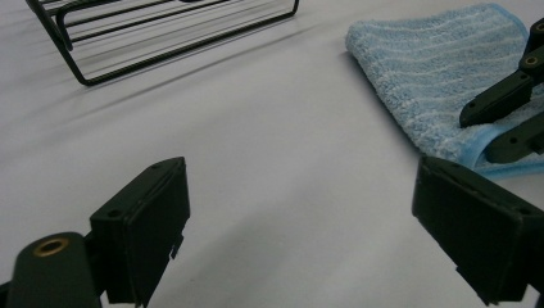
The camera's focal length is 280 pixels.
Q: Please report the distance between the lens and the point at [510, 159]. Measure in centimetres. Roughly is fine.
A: 15 cm
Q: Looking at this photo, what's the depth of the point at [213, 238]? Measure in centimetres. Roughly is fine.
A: 14 cm
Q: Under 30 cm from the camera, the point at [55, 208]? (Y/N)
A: Y
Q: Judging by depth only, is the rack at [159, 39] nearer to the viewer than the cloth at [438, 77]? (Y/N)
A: N
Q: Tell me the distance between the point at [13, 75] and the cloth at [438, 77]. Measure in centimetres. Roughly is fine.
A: 30 cm
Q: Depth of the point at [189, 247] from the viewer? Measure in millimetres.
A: 134 mm
